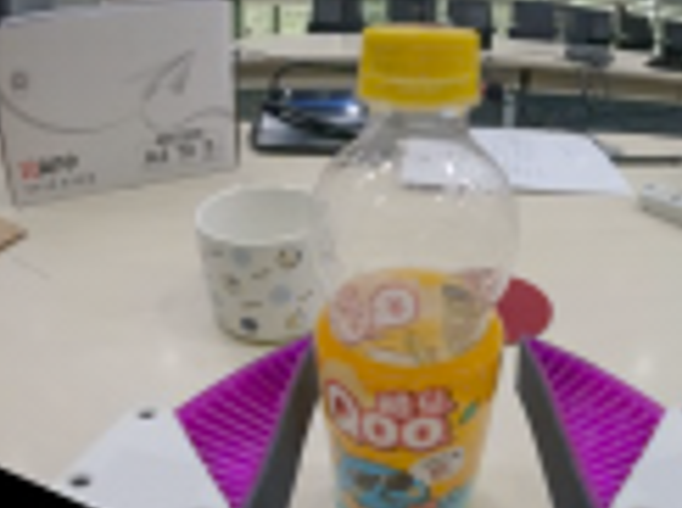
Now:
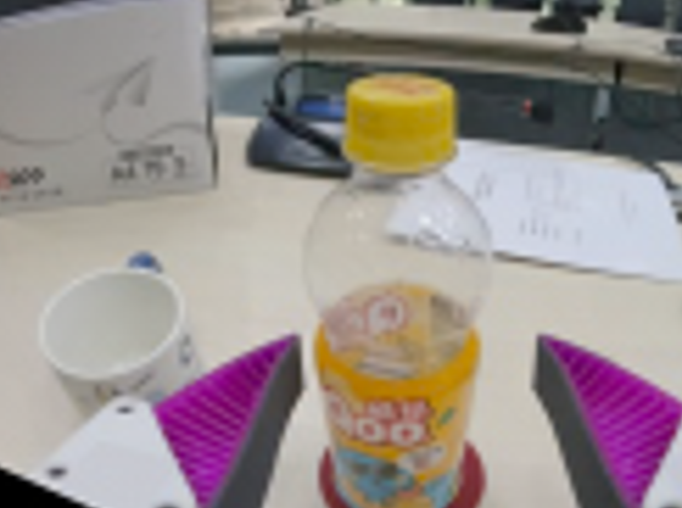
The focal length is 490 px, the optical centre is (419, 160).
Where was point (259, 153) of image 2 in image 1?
[263, 140]
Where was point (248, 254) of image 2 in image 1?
hidden
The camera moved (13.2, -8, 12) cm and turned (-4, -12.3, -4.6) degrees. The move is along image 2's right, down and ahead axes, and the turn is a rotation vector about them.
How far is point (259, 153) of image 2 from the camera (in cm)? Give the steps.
Match in image 1: (263, 140)
Lens distortion: small
Without the rotation = (263, 140) rotated by (4, 12.3, 4.6) degrees = (376, 99)
Parallax in x = 376 - 259 = 117 px
Pixels from centre = 376 - 419 = -43 px
Depth = (focal length * move right - pixels from centre * move ahead) / parallax = (490 * 13.2 - (-43) * 12) / 117 = (6468 - (-516)) / 117 = 6984 / 117 = 59.7 cm
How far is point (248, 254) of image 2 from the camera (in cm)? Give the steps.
Match in image 1: hidden, so can't triangulate
Depth ~ 42.0 cm
